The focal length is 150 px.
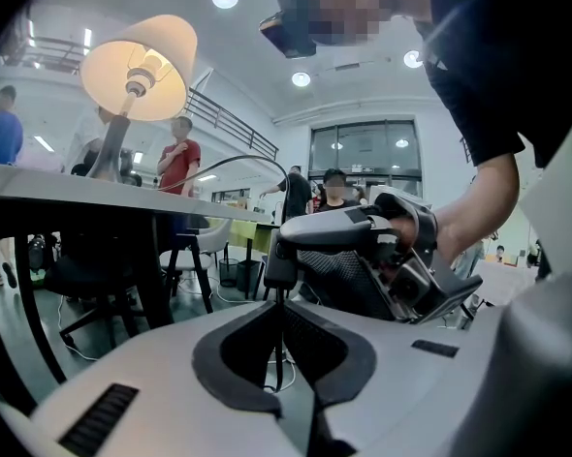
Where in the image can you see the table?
(56, 188)

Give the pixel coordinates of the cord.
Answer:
[279,333]

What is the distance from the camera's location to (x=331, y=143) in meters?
4.437

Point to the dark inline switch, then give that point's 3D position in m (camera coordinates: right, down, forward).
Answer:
[279, 261], at (-0.005, 0.026, 0.111)

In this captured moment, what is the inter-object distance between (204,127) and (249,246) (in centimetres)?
295.9

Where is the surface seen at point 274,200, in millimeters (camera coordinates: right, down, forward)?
(-378, -950, 4957)

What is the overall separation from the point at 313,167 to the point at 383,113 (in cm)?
280.6

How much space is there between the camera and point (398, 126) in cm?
339.2

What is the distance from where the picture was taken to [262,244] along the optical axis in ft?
6.111

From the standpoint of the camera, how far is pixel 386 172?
3.571 m

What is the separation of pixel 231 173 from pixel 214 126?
1878mm

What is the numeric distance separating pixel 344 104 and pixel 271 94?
7.973 feet

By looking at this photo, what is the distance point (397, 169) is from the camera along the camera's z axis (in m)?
3.441

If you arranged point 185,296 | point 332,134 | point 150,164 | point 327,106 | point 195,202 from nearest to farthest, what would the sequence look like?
point 195,202 → point 185,296 → point 150,164 → point 327,106 → point 332,134

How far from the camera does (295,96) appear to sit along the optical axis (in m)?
3.984

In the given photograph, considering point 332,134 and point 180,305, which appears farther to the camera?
point 332,134

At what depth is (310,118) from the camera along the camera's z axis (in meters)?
4.281

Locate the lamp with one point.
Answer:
[142, 67]

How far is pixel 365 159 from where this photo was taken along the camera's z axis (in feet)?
12.875

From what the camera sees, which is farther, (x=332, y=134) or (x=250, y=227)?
(x=332, y=134)

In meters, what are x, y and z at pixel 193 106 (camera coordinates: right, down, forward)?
(-2.075, -2.839, 2.414)
